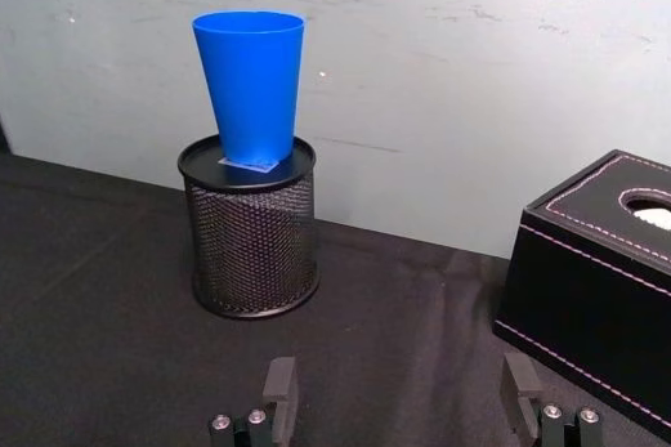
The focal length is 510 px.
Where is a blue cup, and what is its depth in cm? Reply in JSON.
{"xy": [250, 48], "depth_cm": 26.5}
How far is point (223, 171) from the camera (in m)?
0.299
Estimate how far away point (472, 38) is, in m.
0.570
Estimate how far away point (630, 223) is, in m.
0.270
